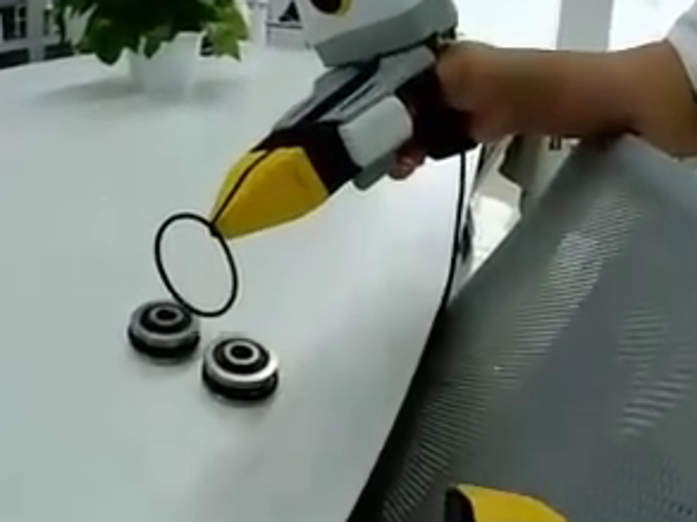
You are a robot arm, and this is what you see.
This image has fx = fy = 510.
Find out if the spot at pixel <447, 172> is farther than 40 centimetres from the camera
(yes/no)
Yes.
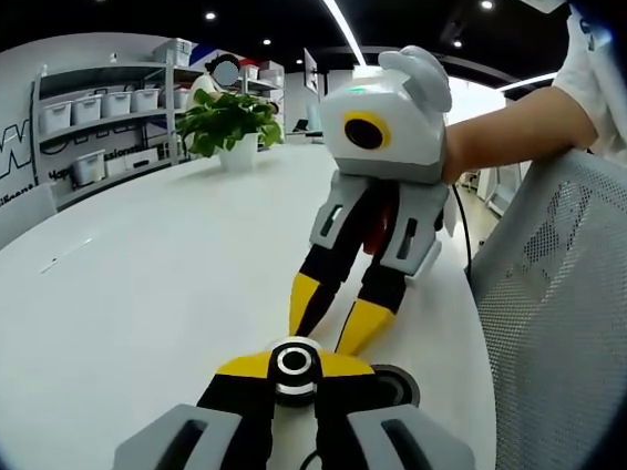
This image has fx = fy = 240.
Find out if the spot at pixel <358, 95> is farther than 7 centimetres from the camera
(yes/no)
Yes.
